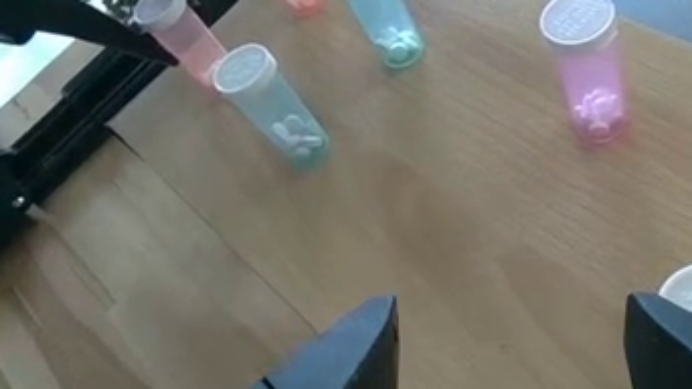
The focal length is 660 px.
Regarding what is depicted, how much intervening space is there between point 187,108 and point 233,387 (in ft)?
0.632

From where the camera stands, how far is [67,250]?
61.5cm

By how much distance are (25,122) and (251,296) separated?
39.6 cm

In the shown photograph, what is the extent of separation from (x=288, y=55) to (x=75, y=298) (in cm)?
31.5

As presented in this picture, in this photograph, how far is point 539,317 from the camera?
23.4cm

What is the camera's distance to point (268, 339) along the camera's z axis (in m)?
0.469

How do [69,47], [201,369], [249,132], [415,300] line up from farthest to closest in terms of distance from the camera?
[69,47], [201,369], [249,132], [415,300]

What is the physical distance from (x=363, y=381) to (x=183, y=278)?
0.477m

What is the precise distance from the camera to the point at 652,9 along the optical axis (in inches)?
58.91

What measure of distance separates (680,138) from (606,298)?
0.244 ft

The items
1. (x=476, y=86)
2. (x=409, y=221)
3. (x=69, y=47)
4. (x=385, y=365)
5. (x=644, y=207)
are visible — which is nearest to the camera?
(x=385, y=365)

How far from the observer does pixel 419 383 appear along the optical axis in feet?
0.797

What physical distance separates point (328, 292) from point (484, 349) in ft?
0.247

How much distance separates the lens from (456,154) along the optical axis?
0.956 ft

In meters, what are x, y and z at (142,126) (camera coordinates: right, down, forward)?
(-0.115, -0.039, 0.403)

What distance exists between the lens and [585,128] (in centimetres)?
25.8

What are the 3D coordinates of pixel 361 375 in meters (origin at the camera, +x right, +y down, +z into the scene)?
(0.002, 0.021, 0.078)

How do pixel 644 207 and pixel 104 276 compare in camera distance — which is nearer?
pixel 644 207

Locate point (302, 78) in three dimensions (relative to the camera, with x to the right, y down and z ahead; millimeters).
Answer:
(-22, -63, 366)

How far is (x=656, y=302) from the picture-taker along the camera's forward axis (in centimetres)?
9.2

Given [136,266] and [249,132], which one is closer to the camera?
[249,132]

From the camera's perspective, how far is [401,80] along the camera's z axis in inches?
13.06

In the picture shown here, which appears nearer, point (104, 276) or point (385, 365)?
point (385, 365)
